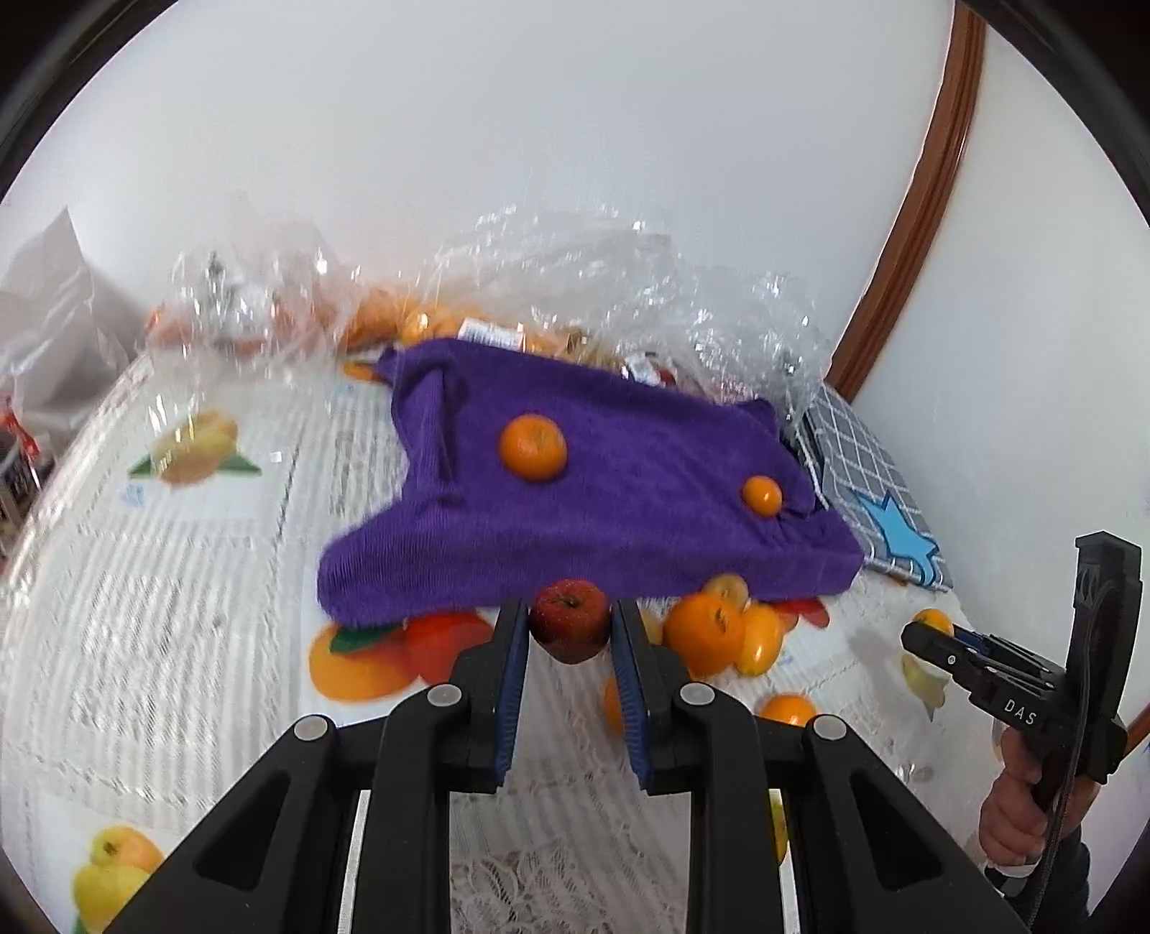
Prompt: In the displayed image, does the small red fruit located at <568, 617> lie down or up relative to the orange located at <532, 445>?
A: down B: up
Response: A: down

Prompt: What displacement of the orange located at <532, 445>, in camera-frame left/right, up/down and forward/back, would make it coincide with the purple towel located at <645, 514>?
A: right: 7 cm, up: 4 cm, forward: 3 cm B: right: 7 cm, down: 4 cm, forward: 3 cm C: left: 7 cm, down: 4 cm, forward: 3 cm D: left: 7 cm, up: 4 cm, forward: 3 cm
Response: B: right: 7 cm, down: 4 cm, forward: 3 cm

Prompt: Would you say the purple towel located at <645, 514> is farther from the viewer than the small red fruit located at <568, 617>, or closer to the viewer?
A: closer B: farther
Response: B: farther

Prompt: Is the orange located at <532, 445> narrow enough for the robot's fingers, which open to 2 cm?
A: Yes B: No
Response: B: No

